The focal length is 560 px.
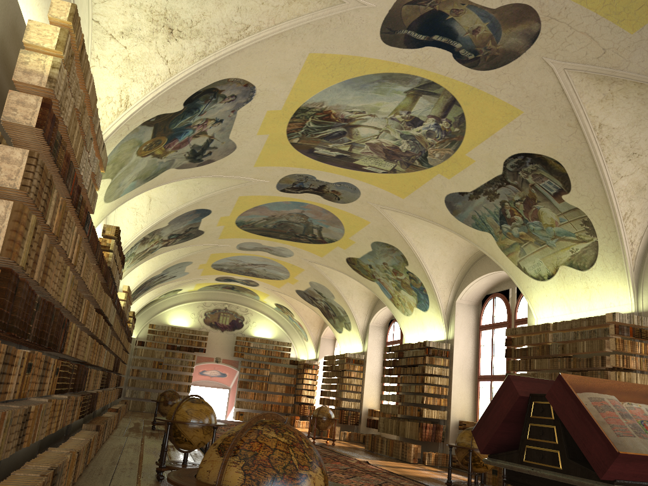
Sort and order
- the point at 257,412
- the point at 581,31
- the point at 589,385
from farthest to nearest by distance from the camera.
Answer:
the point at 257,412
the point at 581,31
the point at 589,385

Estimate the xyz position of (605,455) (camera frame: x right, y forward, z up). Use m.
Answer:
(1.97, 3.93, -1.41)

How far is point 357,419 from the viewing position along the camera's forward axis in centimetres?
2499

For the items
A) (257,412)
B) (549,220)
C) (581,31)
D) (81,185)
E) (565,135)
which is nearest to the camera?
(81,185)

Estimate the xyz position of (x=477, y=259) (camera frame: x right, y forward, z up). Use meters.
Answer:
(4.92, 17.99, -0.18)

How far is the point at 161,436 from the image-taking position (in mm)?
17257

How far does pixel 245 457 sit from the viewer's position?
3523 millimetres

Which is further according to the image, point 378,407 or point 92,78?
point 378,407

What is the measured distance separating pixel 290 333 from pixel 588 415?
31491mm

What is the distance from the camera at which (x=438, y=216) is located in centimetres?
1551

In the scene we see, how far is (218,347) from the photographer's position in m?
33.7

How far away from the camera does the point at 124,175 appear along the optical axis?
11.0 m

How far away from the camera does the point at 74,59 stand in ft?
17.7

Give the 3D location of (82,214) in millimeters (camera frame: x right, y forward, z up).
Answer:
(-3204, 7447, 531)

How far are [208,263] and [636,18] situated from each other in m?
21.1

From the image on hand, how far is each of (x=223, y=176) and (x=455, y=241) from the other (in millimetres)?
7399

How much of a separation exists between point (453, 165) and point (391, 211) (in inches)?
149

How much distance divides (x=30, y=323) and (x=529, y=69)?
845 cm

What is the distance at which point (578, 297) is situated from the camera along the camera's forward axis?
13036 millimetres

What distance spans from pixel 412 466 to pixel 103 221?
11130 millimetres

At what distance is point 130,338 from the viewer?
2829 centimetres

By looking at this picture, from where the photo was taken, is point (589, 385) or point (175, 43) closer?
point (589, 385)

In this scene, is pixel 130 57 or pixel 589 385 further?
pixel 130 57
